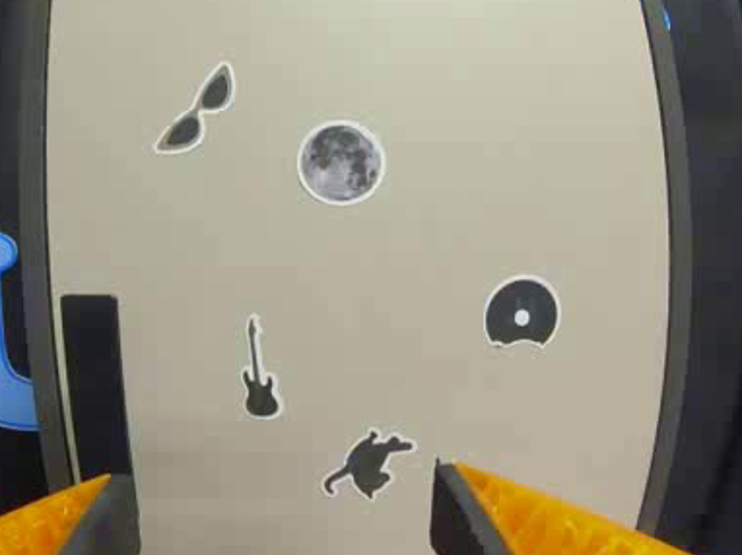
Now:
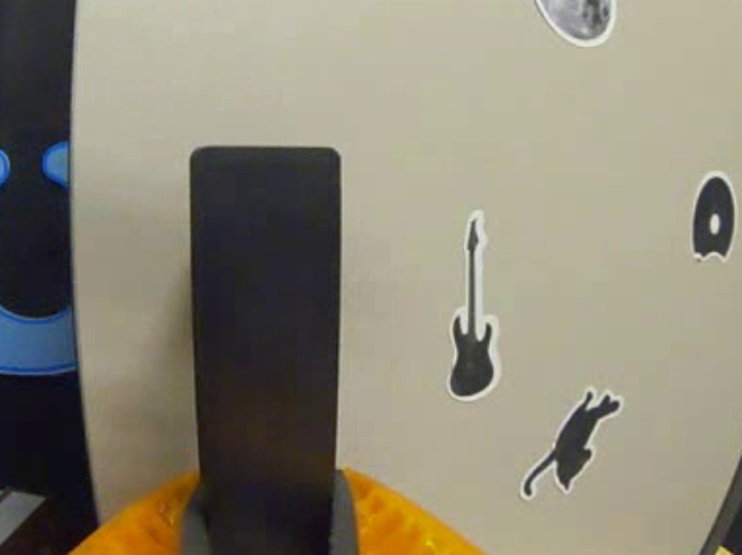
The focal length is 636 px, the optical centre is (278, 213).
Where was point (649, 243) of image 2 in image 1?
[449, 336]
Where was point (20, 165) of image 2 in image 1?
[23, 247]
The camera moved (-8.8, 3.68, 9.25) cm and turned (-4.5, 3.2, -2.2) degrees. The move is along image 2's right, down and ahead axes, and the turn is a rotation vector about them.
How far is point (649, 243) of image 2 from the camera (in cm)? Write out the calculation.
In image 1: (449, 336)
Lens distortion: too large to triangulate
Estimated depth ≈ 23.7 cm
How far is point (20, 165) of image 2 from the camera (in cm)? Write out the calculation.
In image 1: (23, 247)
Lens distortion: too large to triangulate
Estimated depth ≈ 67.7 cm
